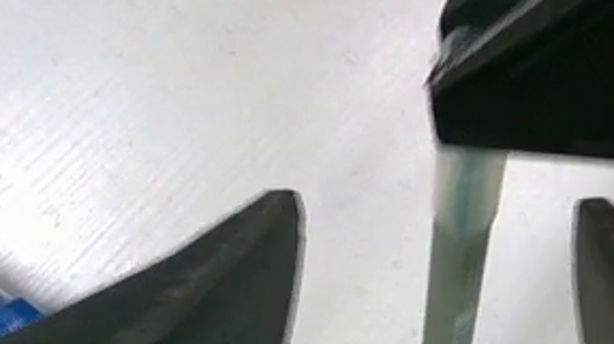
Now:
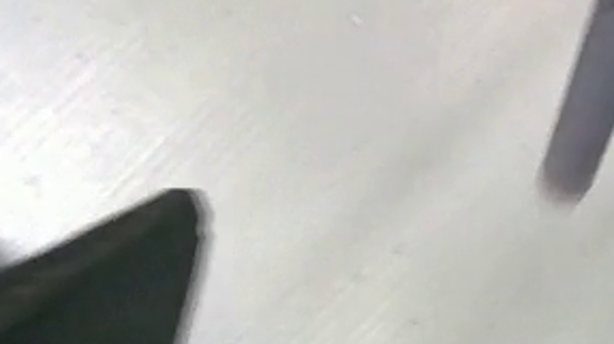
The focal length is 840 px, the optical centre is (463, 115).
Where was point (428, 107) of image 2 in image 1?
[420, 134]
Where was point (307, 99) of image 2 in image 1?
[308, 129]
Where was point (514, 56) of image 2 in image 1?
hidden
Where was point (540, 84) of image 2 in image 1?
hidden
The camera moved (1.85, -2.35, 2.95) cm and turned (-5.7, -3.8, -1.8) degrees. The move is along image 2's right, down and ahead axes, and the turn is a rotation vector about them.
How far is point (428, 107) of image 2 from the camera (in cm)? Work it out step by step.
Match in image 1: (420, 134)
Lens distortion: small
Corrected for the turn = (420, 134) rotated by (5.7, 3.8, 1.8) degrees = (476, 50)
Shift in y = 50 − 107 = -57 px
Pixels from centre = 50 − 115 = -65 px
Depth = (focal length × move down − pixels from centre × move ahead) ÷ shift = (840 × (-2.35) − (-65) × 2.95) ÷ (-57) = (-1974 − (-191.75)) ÷ (-57) = -1782.25 ÷ (-57) = 31.3 cm
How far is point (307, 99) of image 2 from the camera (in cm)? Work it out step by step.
Match in image 1: (308, 129)
Lens distortion: small
Corrected for the turn = (308, 129) rotated by (5.7, 3.8, 1.8) degrees = (366, 42)
Shift in x = 366 − 307 = 59 px
Pixels from centre = 366 − 463 = -97 px
Depth = (focal length × move right − pixels from centre × move ahead) ÷ shift = (840 × 1.85 − (-97) × 2.95) ÷ 59 = (1554 − (-286.15)) ÷ 59 = 1840.15 ÷ 59 = 31.2 cm
